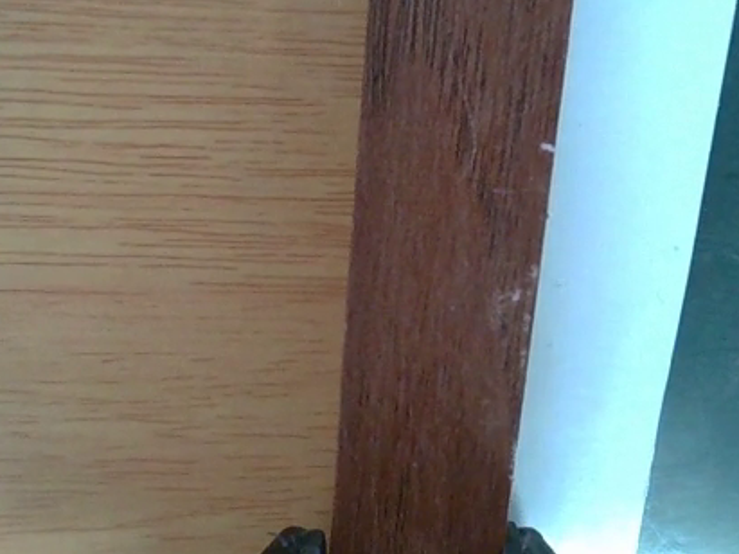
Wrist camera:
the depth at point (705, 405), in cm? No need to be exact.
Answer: roughly 10 centimetres
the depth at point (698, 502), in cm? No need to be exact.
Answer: roughly 10 centimetres
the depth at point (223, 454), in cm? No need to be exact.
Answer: roughly 10 centimetres
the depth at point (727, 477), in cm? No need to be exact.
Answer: roughly 10 centimetres
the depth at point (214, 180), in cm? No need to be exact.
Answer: roughly 9 centimetres
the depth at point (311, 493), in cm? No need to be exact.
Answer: roughly 10 centimetres
